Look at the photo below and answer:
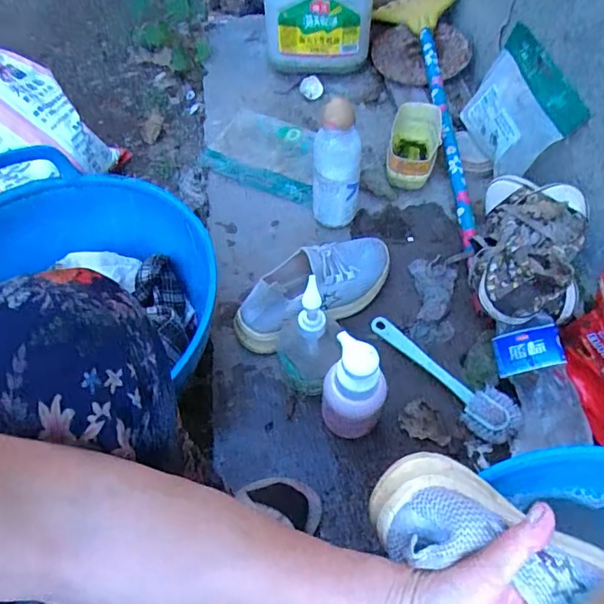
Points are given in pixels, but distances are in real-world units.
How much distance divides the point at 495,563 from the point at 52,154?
0.663 metres

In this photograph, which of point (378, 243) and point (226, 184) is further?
point (226, 184)

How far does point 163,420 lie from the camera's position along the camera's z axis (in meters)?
0.306

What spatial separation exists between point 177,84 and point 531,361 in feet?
2.899

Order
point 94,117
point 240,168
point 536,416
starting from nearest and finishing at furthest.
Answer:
point 536,416, point 240,168, point 94,117

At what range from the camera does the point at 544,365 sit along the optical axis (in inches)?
22.34

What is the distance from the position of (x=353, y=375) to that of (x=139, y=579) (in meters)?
0.284

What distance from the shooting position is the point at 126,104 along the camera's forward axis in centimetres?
105.3

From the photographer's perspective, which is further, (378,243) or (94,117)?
(94,117)

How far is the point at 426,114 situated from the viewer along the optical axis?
85.1cm

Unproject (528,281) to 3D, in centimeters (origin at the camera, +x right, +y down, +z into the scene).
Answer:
(25.2, -2.3, 55.1)

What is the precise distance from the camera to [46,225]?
27.43 inches

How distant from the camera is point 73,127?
0.816 metres

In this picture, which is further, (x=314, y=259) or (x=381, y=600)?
(x=314, y=259)

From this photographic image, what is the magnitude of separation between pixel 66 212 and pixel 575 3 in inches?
29.60

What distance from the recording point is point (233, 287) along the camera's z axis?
705mm

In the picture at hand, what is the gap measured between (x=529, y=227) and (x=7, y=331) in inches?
22.37

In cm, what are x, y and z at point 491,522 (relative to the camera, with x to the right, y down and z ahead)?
(11.4, 13.2, 29.6)

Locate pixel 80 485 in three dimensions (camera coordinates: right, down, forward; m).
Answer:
(-0.102, 0.085, 0.231)

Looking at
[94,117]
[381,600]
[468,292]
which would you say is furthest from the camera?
[94,117]

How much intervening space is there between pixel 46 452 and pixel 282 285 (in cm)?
40.6

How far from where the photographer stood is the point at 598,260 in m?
0.657

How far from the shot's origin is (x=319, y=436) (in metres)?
0.586
